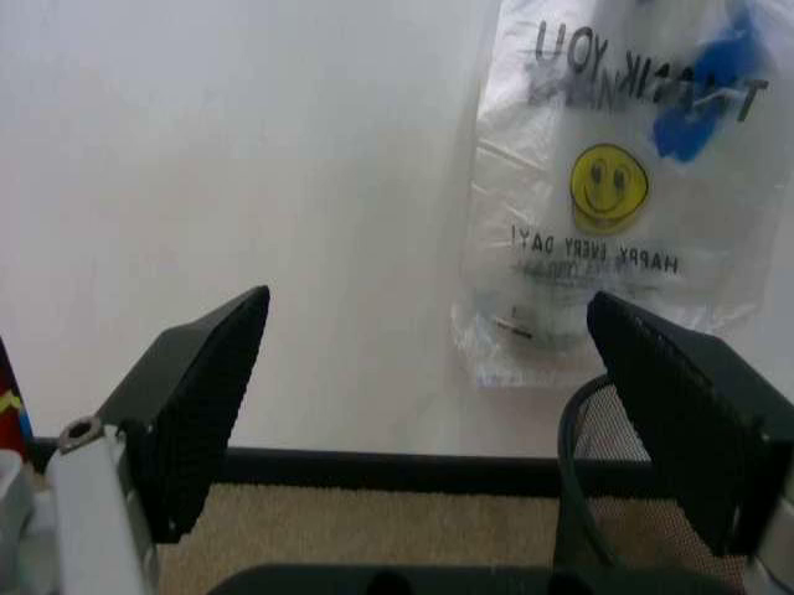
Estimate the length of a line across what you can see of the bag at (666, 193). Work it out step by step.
Physical size ≈ 36.2 cm
Opposite edges: (470, 193), (783, 193)
Apparent size = 783 - 470 = 313 px
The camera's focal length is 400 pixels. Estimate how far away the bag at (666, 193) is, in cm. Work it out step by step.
Distance = focal length · physical size / apparent size = 400 · 36.2 / 313 = 46.3 cm
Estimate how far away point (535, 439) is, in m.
0.593
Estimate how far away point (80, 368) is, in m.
0.558
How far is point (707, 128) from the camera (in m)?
0.421
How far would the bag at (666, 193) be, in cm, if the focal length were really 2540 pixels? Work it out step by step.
Distance = focal length · physical size / apparent size = 2540 · 36.2 / 313 = 293.8 cm
